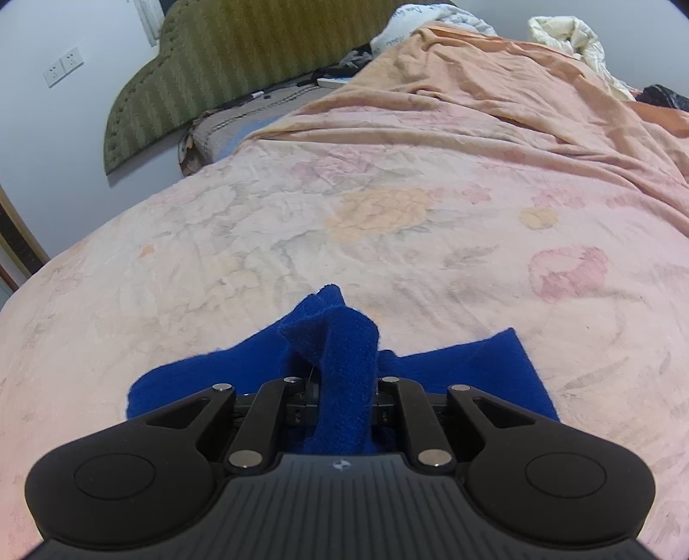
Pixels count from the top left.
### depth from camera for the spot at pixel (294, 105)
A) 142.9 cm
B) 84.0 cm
B

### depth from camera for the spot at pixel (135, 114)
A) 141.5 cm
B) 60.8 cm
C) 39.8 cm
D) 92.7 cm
D

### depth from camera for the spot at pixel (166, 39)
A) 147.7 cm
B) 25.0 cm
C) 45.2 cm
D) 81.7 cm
D

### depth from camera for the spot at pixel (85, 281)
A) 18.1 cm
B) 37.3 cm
B

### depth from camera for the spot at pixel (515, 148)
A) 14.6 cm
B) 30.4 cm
B

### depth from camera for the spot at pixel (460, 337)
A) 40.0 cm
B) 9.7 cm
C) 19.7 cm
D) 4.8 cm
C

